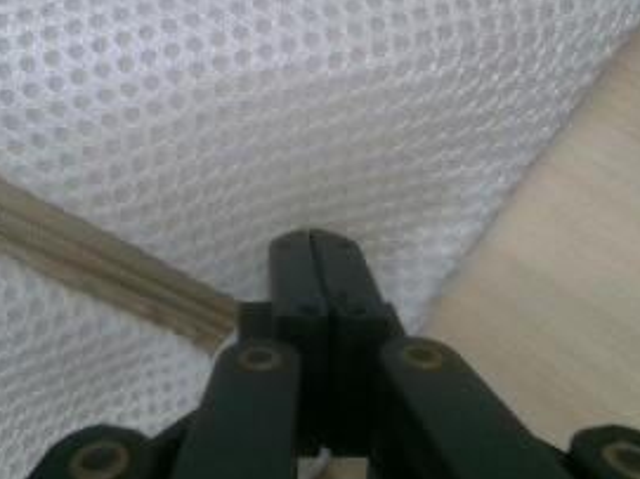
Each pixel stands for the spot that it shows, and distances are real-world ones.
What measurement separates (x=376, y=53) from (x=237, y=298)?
0.179 ft

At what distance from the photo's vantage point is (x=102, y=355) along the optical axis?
105mm

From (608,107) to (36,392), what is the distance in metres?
0.131

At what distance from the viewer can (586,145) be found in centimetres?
10.9

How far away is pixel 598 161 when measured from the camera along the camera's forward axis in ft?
0.357

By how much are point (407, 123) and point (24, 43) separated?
0.075 m

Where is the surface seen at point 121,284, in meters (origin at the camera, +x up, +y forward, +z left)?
(-0.009, 0.101, 0.041)

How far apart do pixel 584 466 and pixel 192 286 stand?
65 mm

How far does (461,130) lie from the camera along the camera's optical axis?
0.353 feet

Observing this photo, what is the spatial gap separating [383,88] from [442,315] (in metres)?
0.048

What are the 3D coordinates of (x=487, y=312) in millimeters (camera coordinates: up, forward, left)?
(-15, 110, -34)

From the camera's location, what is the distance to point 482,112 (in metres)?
0.107

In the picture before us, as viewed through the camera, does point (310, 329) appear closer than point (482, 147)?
Yes

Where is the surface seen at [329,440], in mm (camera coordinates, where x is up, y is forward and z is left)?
(-28, 73, -1)

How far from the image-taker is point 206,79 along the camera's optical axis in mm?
95

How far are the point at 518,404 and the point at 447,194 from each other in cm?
4.5

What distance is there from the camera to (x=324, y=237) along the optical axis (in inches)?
3.56

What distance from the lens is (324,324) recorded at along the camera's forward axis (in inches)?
2.72

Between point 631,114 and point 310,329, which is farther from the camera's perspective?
point 631,114

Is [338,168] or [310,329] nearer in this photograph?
[310,329]

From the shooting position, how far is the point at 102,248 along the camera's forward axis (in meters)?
0.097
